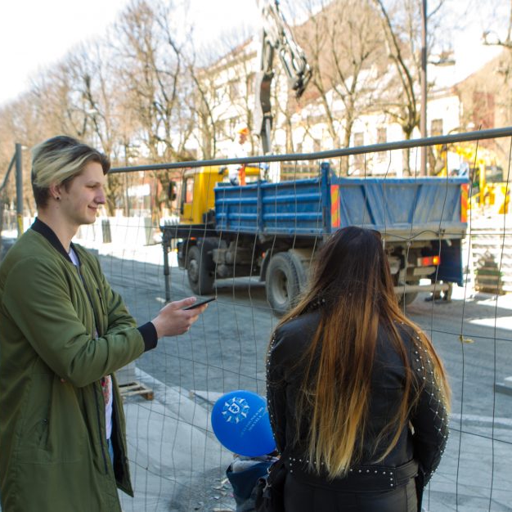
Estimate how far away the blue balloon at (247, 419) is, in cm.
265.6
